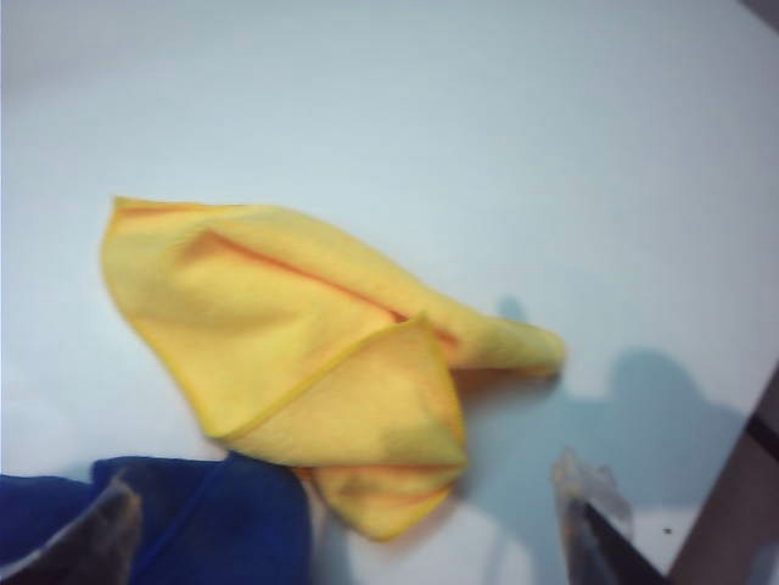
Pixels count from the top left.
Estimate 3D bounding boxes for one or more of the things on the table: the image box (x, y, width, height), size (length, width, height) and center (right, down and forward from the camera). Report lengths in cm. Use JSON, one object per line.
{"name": "yellow cloth", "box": [102, 199, 462, 341], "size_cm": [25.7, 13.1, 5.7], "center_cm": [-3.2, 3.2, 27.7]}

